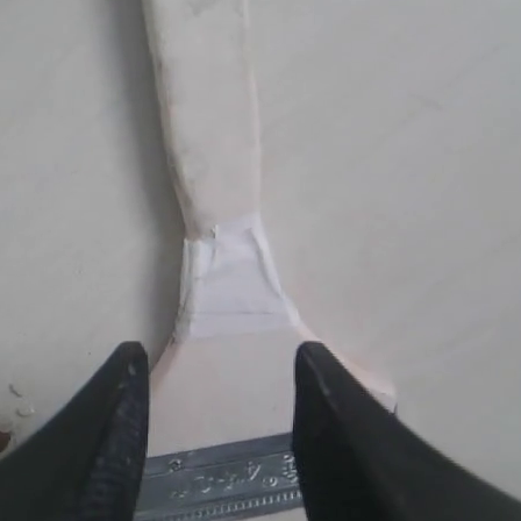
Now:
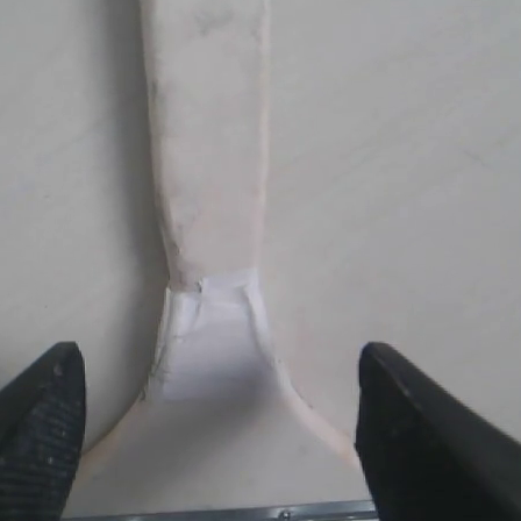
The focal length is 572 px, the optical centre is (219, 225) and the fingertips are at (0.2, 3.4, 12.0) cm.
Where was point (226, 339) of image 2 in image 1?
[240, 276]
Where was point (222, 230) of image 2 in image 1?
[227, 181]
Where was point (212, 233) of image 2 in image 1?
[219, 184]
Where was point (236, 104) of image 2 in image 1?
[228, 70]
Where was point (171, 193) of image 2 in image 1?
[182, 153]
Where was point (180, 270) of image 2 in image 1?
[195, 220]
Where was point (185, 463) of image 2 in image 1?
[216, 397]
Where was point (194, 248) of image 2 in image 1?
[205, 199]
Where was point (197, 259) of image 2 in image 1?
[208, 209]
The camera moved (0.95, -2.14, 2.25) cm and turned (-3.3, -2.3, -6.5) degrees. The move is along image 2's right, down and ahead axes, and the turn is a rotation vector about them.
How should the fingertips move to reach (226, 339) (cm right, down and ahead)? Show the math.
In image 1: (240, 276)
Lens distortion: small
Corrected for the turn = (240, 276) rotated by (3.3, 2.3, 6.5) degrees = (259, 246)
Shift in y = 246 − 339 = -93 px
Pixels from centre = 246 − 225 = 21 px
Depth = (focal length × move down − pixels from centre × move ahead) / shift = (572 × (-2.14) − 21 × 2.25) / (-93) = (-1224.08 − 47.25) / (-93) = -1271.33 / (-93) = 13.7 cm
Right of the camera = (x − centre x) × depth / focal length = (226 − 219) × 13.7 / 572 = 0.2 cm
Down from the camera = (y − centre y) × depth / focal length = (339 − 225) × 13.7 / 572 = 2.7 cm
From the fingertips = (right, down, depth) − fingertips = (0.2, 2.7, 13.7) − (0.2, 3.4, 12.0) = (0.0, -0.7, 1.7) cm
Is that point where the fingertips would close? no
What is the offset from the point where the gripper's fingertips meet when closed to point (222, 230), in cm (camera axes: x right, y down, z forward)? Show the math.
In image 1: (227, 181)
Lens distortion: small
Corrected for the turn = (227, 181) rotated by (3.3, 2.3, 6.5) degrees = (257, 150)
Shift in y = 150 − 230 = -80 px
Pixels from centre = 150 − 225 = -75 px
Depth = (focal length × move down − pixels from centre × move ahead) / shift = (572 × (-2.14) − (-75) × 2.25) / (-80) = (-1224.08 − (-168.75)) / (-80) = -1055.33 / (-80) = 13.2 cm
Right of the camera = (x − centre x) × depth / focal length = (222 − 219) × 13.2 / 572 = 0.1 cm
Down from the camera = (y − centre y) × depth / focal length = (230 − 225) × 13.2 / 572 = 0.1 cm
From the fingertips = (right, down, depth) − fingertips = (0.1, 0.1, 13.2) − (0.2, 3.4, 12.0) = (-0.1, -3.3, 1.2) cm
Is that point where the fingertips would close? no
